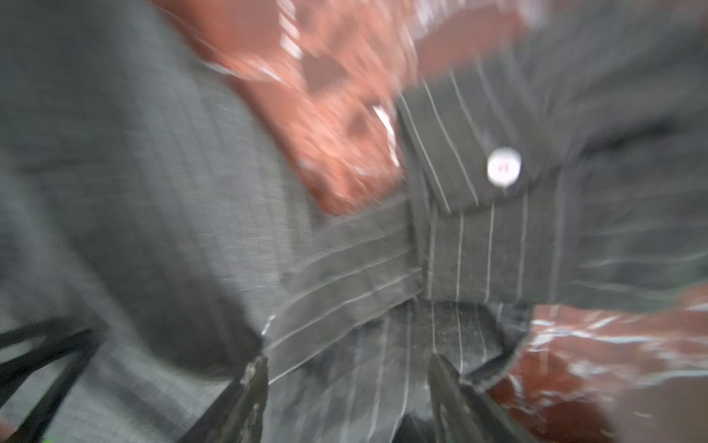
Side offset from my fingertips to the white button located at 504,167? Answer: 7.1 cm to the right or so.
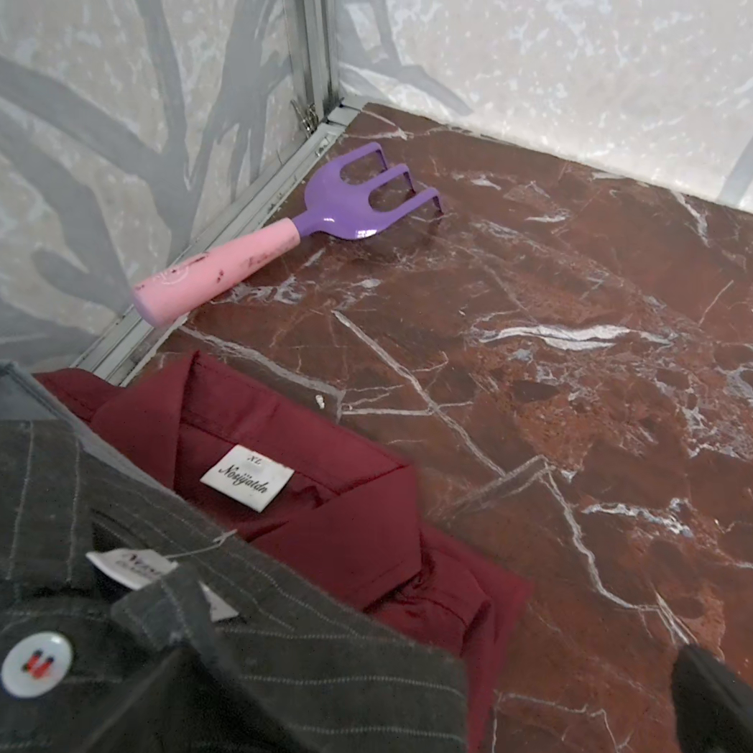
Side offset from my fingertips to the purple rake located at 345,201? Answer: 5.5 cm to the left or so.
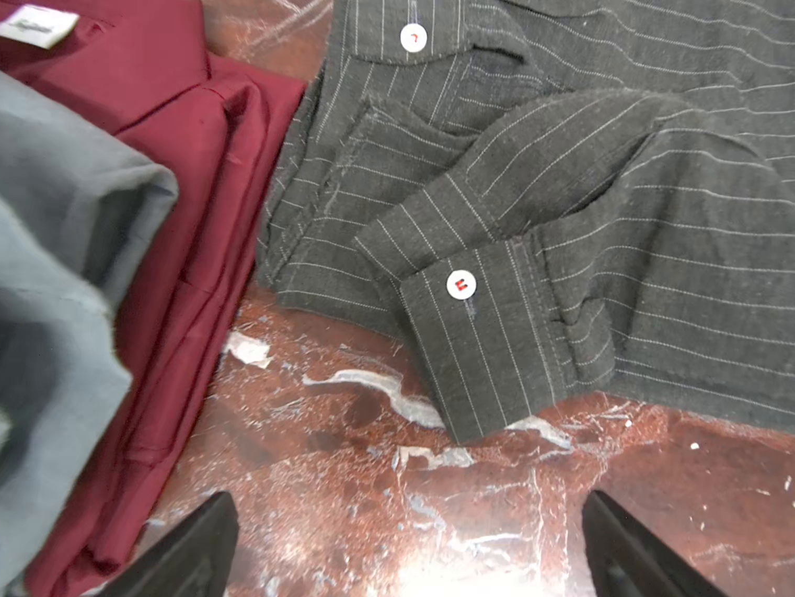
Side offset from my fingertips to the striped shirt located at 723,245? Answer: 12.8 cm to the right or so.
